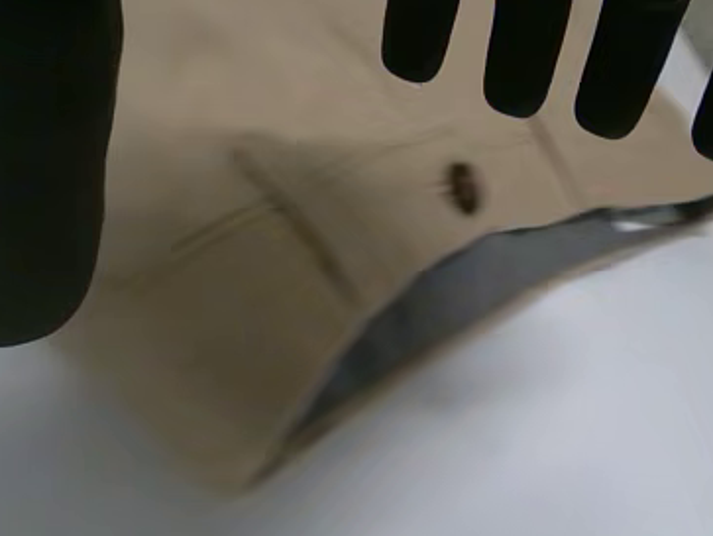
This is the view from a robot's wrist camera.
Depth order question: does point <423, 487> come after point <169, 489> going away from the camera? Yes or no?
Yes.

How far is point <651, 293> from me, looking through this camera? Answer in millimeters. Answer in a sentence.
The z-distance from the camera to point <651, 293> is 346 millimetres.

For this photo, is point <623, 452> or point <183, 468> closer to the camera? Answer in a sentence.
Comparing point <623, 452> and point <183, 468>, the smaller distance from the camera belongs to point <183, 468>.

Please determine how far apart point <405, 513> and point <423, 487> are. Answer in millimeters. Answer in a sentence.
The direct distance between point <405, 513> and point <423, 487> works out to 10 millimetres.

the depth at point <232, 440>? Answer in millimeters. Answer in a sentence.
Measured from the camera, point <232, 440> is 181 millimetres away.

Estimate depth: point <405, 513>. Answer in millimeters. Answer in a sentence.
Point <405, 513> lies at roughly 199 millimetres from the camera.

